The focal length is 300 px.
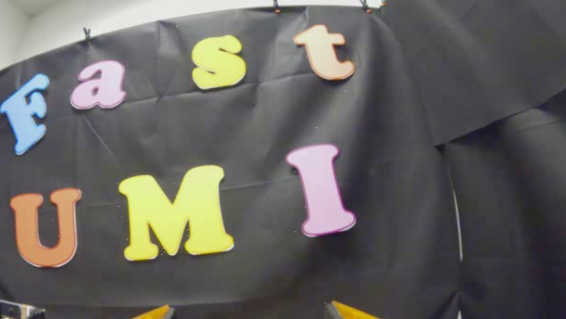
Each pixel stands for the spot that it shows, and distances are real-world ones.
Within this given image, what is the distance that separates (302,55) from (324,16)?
299 millimetres

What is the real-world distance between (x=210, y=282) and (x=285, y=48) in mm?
968

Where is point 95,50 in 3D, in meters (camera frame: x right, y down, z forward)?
(-0.747, -0.548, 1.000)

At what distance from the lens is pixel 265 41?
109.4 cm

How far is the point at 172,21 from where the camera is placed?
1081mm

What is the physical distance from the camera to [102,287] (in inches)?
29.85

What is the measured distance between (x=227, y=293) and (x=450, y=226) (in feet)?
2.621

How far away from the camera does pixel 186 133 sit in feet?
3.123

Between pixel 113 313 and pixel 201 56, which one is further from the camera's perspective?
pixel 201 56

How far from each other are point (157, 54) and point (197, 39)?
16.8 centimetres

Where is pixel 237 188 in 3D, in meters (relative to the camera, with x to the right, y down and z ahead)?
(-0.138, 0.101, 0.910)

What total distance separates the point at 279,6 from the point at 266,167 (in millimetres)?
826

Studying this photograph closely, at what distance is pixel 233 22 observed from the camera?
110.9 cm

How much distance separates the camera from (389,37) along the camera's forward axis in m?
1.141

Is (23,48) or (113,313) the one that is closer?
(113,313)

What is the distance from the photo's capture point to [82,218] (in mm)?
820

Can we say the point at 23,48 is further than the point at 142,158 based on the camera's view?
Yes

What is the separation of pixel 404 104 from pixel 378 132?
183 mm

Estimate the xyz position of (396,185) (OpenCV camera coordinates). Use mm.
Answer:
(380, 90, 953)

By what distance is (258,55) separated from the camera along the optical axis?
1.070 meters

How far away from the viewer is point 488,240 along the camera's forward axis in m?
0.774
